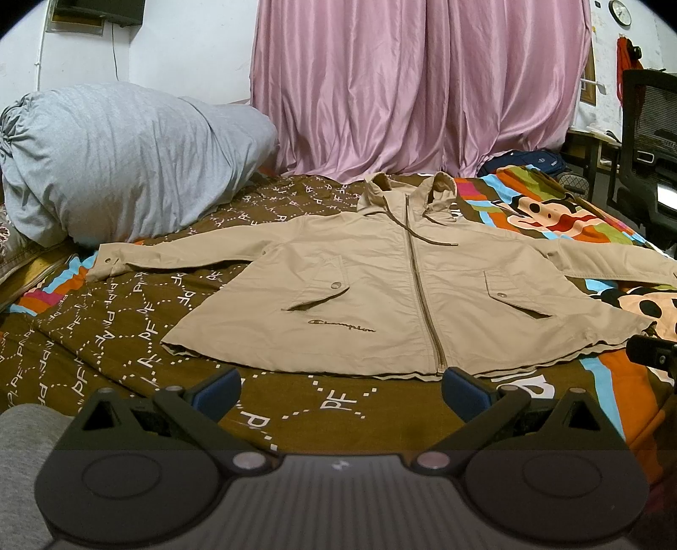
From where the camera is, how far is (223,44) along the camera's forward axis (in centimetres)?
112.1

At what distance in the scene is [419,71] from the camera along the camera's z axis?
1.051m

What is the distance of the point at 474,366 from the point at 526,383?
0.182 ft

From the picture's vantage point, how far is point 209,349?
12.17 inches

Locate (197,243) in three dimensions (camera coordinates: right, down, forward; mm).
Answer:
(-293, -104, 585)

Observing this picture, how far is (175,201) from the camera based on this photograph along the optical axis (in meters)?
0.711

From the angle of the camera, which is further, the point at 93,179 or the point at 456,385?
the point at 93,179

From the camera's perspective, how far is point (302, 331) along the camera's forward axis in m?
0.340

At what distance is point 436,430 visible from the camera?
0.215 metres

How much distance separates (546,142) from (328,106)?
110.1cm

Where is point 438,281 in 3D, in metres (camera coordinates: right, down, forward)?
(0.143, -0.018, 0.448)

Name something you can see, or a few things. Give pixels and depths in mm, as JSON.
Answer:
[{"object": "bedspread", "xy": [105, 321], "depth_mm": 368}, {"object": "pink curtain", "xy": [418, 85], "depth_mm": 1080}]

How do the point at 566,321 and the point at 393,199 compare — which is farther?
the point at 393,199

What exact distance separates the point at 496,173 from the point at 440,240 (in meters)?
0.768

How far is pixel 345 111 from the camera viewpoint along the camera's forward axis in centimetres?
112.8

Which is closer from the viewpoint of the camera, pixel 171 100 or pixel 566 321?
pixel 566 321

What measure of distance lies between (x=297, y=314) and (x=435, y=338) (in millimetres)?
161

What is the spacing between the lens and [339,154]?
3.704 ft
